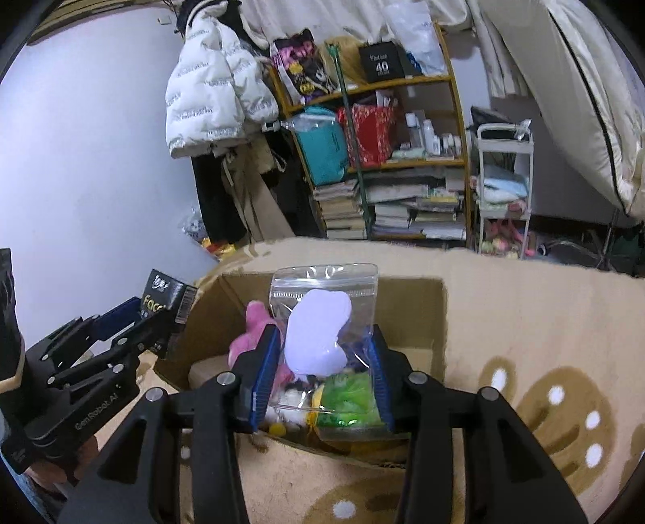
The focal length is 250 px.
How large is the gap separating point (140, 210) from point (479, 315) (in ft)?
4.35

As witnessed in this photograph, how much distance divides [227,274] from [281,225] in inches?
36.54

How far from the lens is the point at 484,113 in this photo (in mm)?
529

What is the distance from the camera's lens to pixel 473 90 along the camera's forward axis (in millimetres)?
725

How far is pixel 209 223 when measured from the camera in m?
1.08

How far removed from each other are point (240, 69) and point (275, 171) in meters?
0.53

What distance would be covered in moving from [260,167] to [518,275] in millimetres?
1072

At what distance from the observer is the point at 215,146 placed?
839 millimetres

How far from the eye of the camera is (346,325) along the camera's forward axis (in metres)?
0.11

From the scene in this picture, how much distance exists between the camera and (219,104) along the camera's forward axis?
2.217 ft

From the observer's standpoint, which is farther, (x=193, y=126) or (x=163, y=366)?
(x=193, y=126)

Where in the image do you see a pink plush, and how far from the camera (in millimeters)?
[252,327], 259 millimeters

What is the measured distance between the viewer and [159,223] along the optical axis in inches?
41.25

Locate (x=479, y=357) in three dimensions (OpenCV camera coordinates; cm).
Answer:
(17.5, 10.0, 22.3)

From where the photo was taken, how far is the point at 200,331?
0.25 metres

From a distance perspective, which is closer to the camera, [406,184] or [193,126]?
[193,126]

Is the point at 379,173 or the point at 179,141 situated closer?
the point at 179,141

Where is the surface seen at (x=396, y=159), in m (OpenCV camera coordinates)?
(0.300, -0.430, 0.895)
